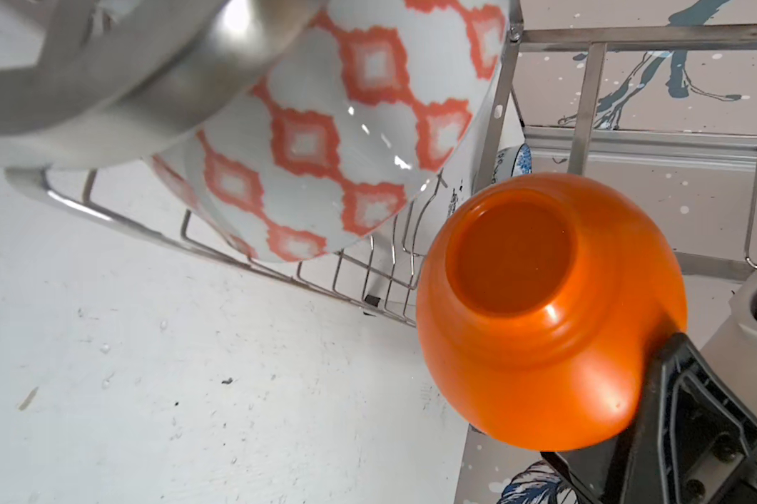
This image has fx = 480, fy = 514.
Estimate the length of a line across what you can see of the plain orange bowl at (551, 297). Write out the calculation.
Physical size ≈ 10.0 cm
Edge pixels: (477, 427), (614, 190)
Size in pixels = √((614 − 477)² + (427 − 190)²) = 274 px
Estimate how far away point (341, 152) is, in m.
0.104
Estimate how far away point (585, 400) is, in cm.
16.7
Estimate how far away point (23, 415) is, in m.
0.174
